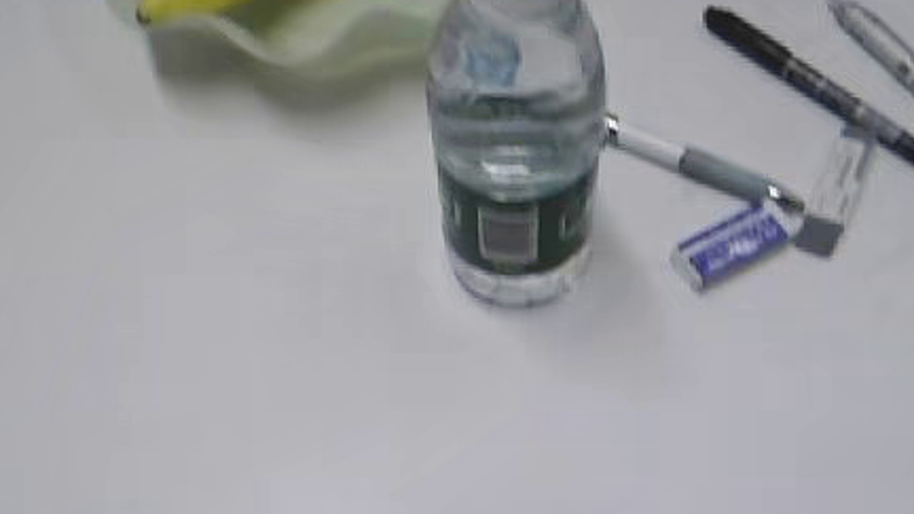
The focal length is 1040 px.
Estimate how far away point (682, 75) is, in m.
0.473
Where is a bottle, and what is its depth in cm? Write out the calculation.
Position in the image: (517, 64)
Opposite edges: (428, 88), (604, 88)
Size in the image = 604 − 428 = 176 px
Real size ≈ 5.5 cm
Distance = focal length × real size ÷ size in the image = 1040 × 5.5 ÷ 176 = 32.5 cm
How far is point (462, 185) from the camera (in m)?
0.347
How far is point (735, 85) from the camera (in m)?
0.470
